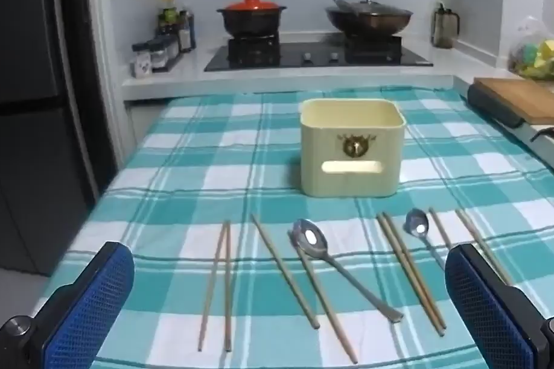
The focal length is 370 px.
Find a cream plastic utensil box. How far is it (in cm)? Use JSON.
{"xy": [352, 140], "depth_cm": 54.6}
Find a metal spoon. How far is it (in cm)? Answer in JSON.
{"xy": [308, 237], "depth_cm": 47.7}
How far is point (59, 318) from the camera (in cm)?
6.5
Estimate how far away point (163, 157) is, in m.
0.735
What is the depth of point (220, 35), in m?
1.571
